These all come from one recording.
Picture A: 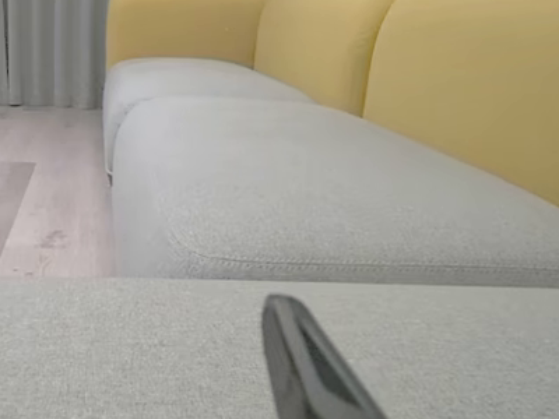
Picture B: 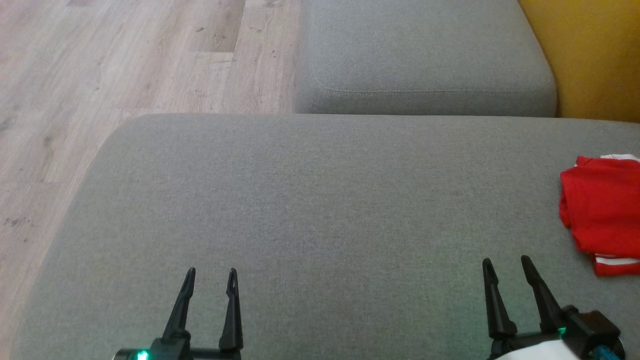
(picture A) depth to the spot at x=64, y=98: 358 centimeters
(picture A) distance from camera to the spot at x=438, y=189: 93 centimeters
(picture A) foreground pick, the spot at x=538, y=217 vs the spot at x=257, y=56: The spot at x=538, y=217
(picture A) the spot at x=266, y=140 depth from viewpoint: 115 centimeters
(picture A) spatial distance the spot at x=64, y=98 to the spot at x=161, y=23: 103 centimeters
